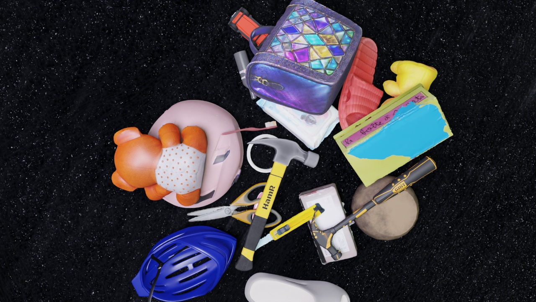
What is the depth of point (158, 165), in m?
0.695
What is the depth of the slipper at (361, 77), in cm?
88.6
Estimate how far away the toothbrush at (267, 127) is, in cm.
85.9
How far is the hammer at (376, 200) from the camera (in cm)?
87.3
